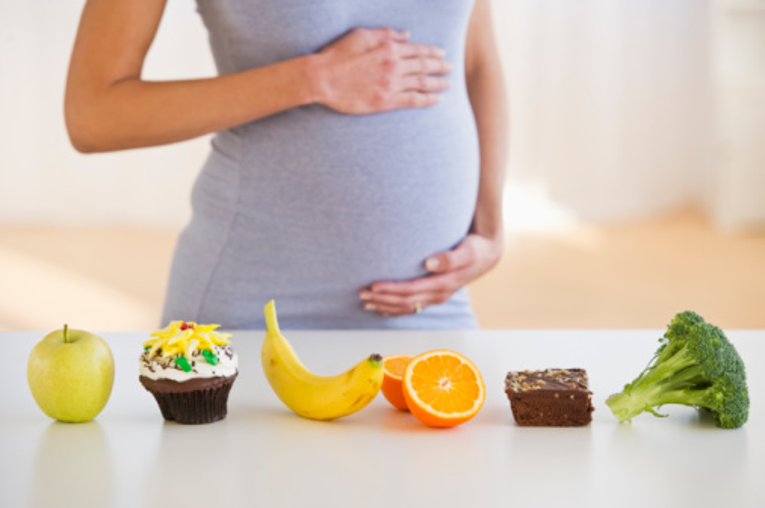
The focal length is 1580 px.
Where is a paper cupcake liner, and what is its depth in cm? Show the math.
Position in the image: (195, 404)
Opposite edges: (159, 408), (227, 401)
Size in the image = √((227 - 159)² + (408 - 401)²) = 68 px
Physical size ≈ 6.0 cm
Depth = focal length · physical size / size in the image = 1580 · 6.0 / 68 = 139.4 cm
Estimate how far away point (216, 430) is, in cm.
137.6
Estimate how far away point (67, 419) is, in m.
1.390
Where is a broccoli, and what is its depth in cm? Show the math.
Position in the image: (690, 375)
Opposite edges: (607, 399), (743, 365)
Size in the image = √((743 - 607)² + (399 - 365)²) = 140 px
Physical size ≈ 12.4 cm
Depth = focal length · physical size / size in the image = 1580 · 12.4 / 140 = 139.9 cm
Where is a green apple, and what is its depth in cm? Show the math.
Position in the image: (71, 375)
Opposite edges: (65, 325), (74, 421)
Size in the image = √((74 - 65)² + (421 - 325)²) = 96 px
Physical size ≈ 8.4 cm
Depth = focal length · physical size / size in the image = 1580 · 8.4 / 96 = 138.2 cm
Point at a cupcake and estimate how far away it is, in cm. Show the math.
Position in the image: (189, 371)
Opposite edges: (173, 322), (206, 422)
Size in the image = √((206 - 173)² + (422 - 322)²) = 105 px
Physical size ≈ 9.2 cm
Depth = focal length · physical size / size in the image = 1580 · 9.2 / 105 = 138.4 cm
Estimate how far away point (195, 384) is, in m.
1.366
